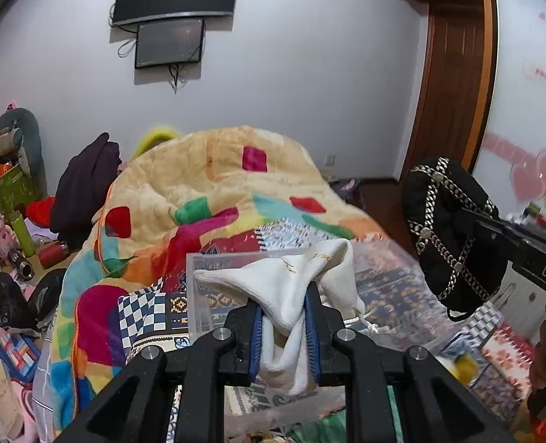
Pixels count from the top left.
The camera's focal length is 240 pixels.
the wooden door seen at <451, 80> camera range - 130.9 centimetres.
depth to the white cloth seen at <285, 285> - 11.4 centimetres.
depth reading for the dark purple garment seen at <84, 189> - 56.9 centimetres.
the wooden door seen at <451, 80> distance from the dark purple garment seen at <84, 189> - 246.7 centimetres.
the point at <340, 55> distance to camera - 138.7 centimetres.
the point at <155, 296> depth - 26.1 centimetres.
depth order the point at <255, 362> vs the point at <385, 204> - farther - The point at <385, 204>.
